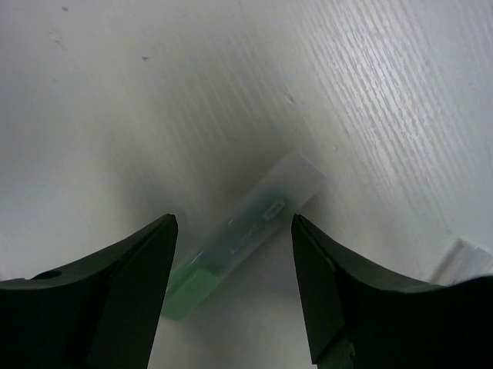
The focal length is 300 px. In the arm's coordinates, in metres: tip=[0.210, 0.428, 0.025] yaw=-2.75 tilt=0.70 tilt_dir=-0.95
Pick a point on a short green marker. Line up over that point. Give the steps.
Short green marker: at (258, 217)
Going straight down, the gripper lands at: (237, 218)
Gap right in the image: about 0.011 m
Gap up in the image: about 0.001 m
Image right, in the arm's axes = (cos(yaw), sin(yaw)) = (cos(-2.75), sin(-2.75)) = (-0.924, -0.382)
Image up, in the arm's axes = (-sin(yaw), cos(yaw)) = (0.382, -0.924)
Move = gap right * image right + gap up * image up = 0.011 * (-0.924, -0.382) + 0.001 * (0.382, -0.924) = (-0.010, -0.005) m
Target = tip + move = (0.210, 0.428) + (-0.010, -0.005) = (0.200, 0.423) m
Length of the move = sqrt((-0.010)^2 + (-0.005)^2) = 0.011 m
Lined up already (within 0.02 m)? 0.011 < 0.02, so yes
